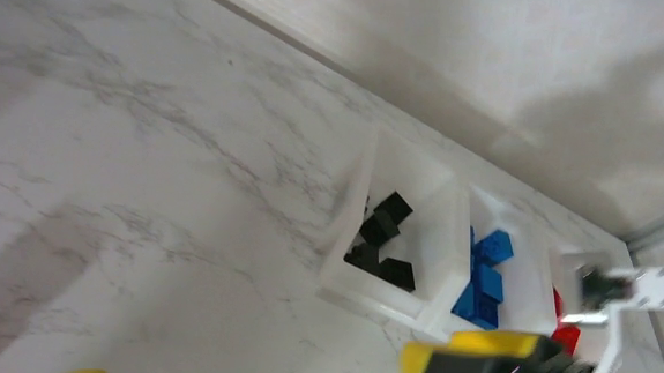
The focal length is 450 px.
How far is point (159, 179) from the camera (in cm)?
39.4
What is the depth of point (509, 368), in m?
0.227
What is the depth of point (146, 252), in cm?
35.8
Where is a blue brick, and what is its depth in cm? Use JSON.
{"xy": [493, 248], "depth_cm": 54.0}
